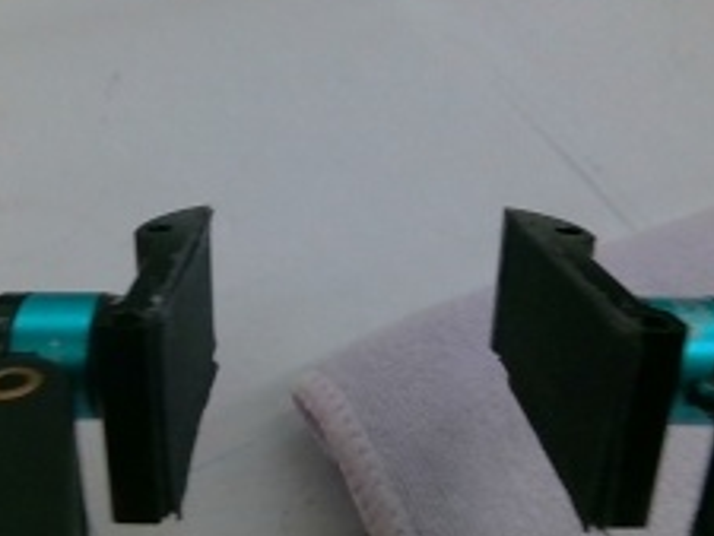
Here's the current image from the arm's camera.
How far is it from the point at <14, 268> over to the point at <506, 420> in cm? Roughly 11.0 cm
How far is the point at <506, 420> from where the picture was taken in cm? Roughly 12.8 cm
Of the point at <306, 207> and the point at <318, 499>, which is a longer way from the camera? The point at <306, 207>
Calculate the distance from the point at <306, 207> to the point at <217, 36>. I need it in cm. Roughly 7.3 cm
